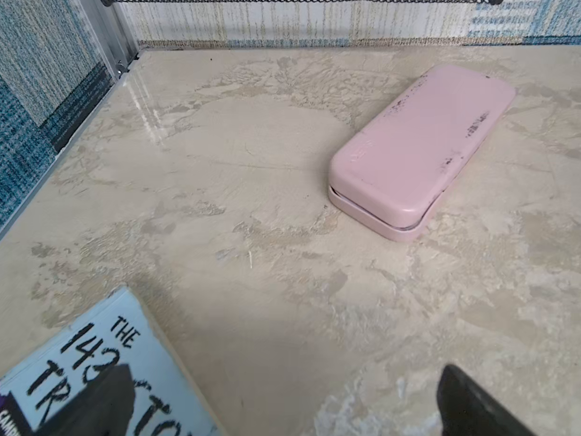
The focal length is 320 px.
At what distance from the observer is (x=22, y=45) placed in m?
0.299

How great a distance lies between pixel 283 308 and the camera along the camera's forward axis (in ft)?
0.616

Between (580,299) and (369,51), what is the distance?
0.290 m

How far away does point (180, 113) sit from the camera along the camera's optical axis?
1.012ft

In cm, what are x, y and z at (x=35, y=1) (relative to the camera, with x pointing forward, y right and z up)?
(30.8, -26.3, 21.0)

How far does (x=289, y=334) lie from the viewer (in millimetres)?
179

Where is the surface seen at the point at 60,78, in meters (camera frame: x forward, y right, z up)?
(0.346, -0.263, 0.149)

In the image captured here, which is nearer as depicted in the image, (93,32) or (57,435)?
(57,435)

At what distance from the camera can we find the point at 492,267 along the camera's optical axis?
0.197 m

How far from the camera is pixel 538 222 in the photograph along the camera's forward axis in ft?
0.701

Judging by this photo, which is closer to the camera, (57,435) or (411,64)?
(57,435)

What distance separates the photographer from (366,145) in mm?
219

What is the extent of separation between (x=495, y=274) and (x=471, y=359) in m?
0.053

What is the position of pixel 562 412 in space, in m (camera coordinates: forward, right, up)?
(0.154, 0.125, -0.083)

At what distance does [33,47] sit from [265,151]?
0.272m

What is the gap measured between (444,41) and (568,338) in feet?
1.108

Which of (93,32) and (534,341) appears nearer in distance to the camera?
(534,341)

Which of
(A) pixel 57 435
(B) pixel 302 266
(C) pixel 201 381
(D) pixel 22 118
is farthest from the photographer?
(D) pixel 22 118

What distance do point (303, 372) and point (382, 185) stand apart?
0.361 ft

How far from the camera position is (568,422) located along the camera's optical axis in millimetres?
152

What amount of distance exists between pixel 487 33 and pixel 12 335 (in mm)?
519

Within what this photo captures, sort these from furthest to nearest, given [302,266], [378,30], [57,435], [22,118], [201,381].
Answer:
[378,30], [22,118], [302,266], [201,381], [57,435]

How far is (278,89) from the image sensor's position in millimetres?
324
